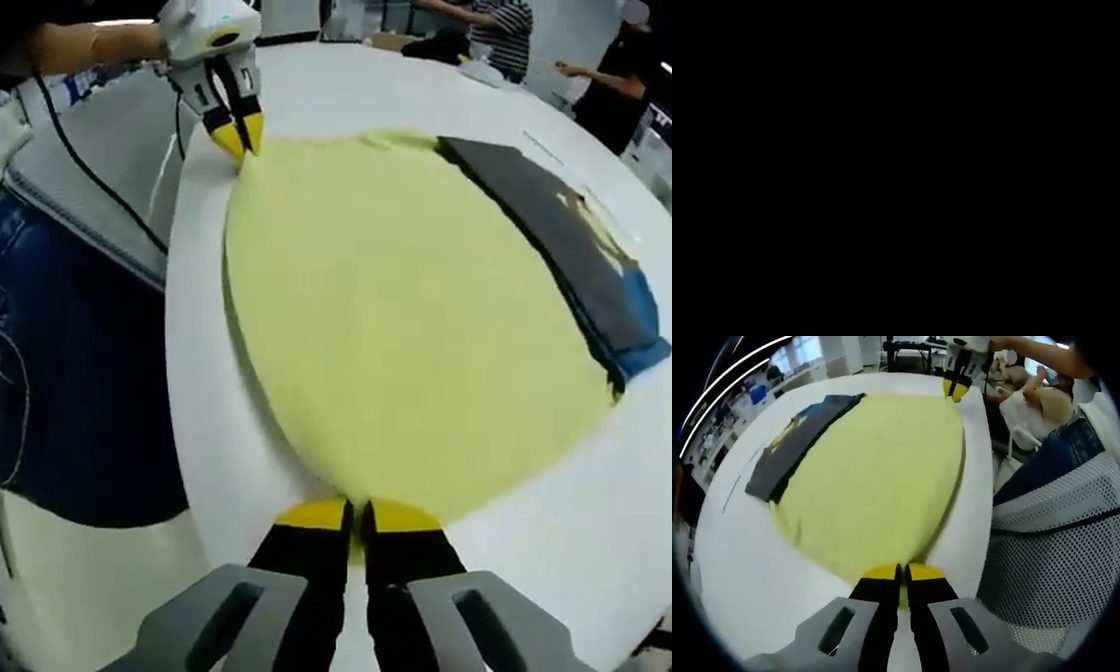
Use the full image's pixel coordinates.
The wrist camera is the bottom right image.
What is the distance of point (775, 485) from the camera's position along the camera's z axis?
0.616 feet

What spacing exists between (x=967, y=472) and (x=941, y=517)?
0.270 feet

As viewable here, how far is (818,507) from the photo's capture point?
174 millimetres

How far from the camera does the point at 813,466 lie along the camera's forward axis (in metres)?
0.207

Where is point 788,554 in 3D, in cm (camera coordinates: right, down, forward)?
(-15.9, 7.4, 15.0)

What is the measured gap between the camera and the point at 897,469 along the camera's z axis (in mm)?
190

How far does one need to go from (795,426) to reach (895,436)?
0.912ft

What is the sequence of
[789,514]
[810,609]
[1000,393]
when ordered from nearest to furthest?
[810,609] → [789,514] → [1000,393]

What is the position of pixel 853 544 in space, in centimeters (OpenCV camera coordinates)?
(-5.3, 4.8, 14.9)

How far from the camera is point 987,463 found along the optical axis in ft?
0.654

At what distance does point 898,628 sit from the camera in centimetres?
11.2

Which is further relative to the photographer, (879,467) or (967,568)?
(879,467)

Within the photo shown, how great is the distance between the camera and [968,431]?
0.233 metres

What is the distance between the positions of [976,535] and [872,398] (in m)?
0.363

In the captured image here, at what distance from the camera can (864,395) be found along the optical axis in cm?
31.0

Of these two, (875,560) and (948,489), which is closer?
(875,560)

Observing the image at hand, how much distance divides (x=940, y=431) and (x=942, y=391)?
0.221 meters
